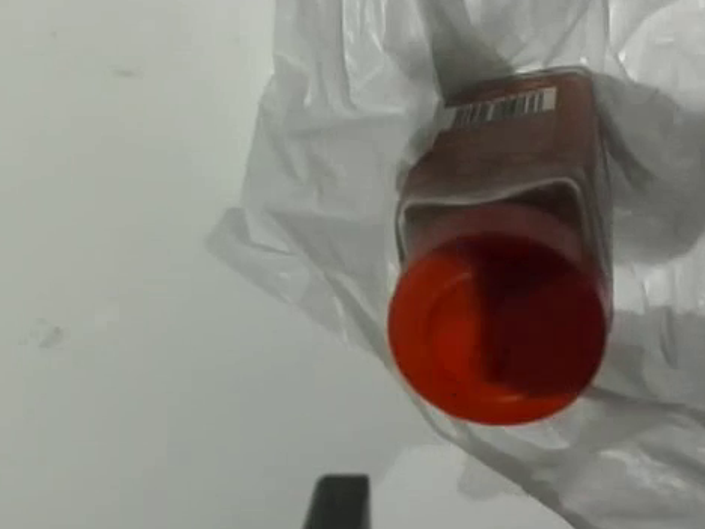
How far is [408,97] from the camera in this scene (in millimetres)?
264

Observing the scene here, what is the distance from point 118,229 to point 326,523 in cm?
22.5

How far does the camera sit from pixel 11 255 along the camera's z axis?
35.9cm

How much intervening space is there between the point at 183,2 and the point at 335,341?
0.11m

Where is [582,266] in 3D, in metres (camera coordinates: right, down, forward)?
(0.044, 0.000, 0.207)

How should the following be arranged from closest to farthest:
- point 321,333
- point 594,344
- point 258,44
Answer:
point 594,344 → point 258,44 → point 321,333

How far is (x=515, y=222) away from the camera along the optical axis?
0.698ft

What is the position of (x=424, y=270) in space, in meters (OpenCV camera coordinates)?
(0.014, 0.001, 0.214)

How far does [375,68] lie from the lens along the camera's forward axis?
266mm

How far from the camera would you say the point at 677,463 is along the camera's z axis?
0.824 ft

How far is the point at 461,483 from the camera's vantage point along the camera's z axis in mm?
370

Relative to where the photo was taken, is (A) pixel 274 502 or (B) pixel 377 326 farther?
(A) pixel 274 502

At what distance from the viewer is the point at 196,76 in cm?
31.9

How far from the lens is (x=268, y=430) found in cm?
37.4

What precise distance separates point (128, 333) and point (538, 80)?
160mm

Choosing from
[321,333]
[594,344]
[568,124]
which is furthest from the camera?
[321,333]

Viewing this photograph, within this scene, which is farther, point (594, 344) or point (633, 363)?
point (633, 363)

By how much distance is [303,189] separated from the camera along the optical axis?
0.893 feet

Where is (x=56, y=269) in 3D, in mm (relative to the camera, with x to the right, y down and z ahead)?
(-92, 2, 358)

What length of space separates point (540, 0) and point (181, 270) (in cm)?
13.9

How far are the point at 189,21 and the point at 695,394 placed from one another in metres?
0.18

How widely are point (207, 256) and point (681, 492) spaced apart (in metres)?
0.16

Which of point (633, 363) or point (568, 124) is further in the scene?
point (633, 363)
